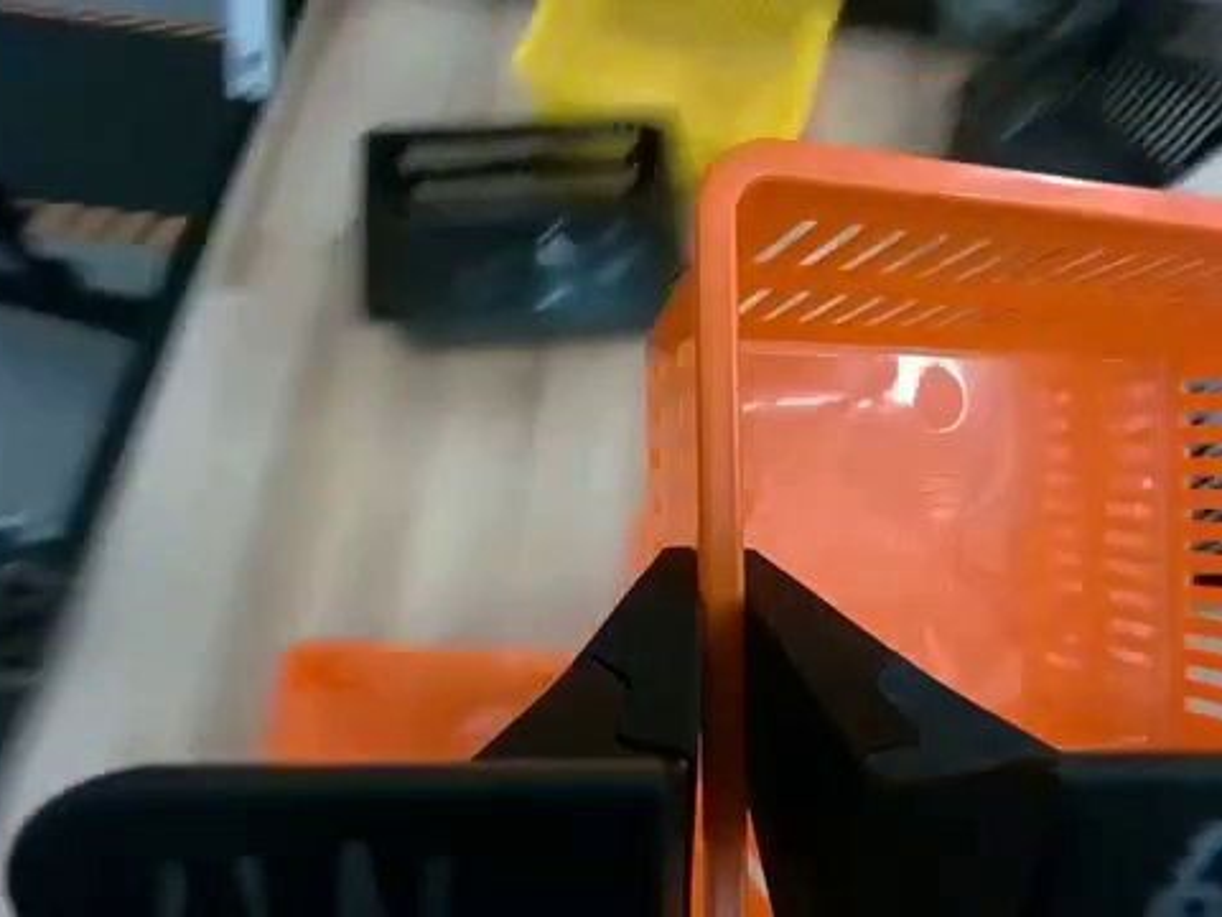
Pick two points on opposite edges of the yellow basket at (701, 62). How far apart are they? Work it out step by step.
Actual size ~ 14.4 cm
Edge pixels: (533, 94), (813, 94)
Size in the image = 813 - 533 = 280 px
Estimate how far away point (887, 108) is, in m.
0.500
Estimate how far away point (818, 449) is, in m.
0.180
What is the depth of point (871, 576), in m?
0.182
